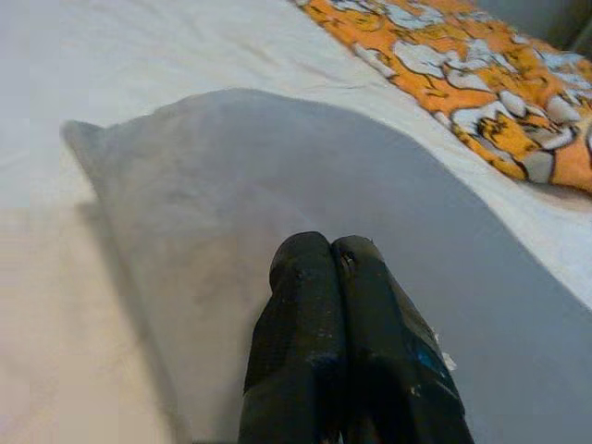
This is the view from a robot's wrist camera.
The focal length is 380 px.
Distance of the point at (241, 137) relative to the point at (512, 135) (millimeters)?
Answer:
around 526 mm
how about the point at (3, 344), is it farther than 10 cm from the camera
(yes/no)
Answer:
yes
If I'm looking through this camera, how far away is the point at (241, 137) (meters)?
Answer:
around 0.208 m
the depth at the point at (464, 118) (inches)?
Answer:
around 24.0 in
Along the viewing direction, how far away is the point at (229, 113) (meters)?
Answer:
around 0.219 m
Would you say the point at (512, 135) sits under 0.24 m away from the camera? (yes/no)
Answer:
no
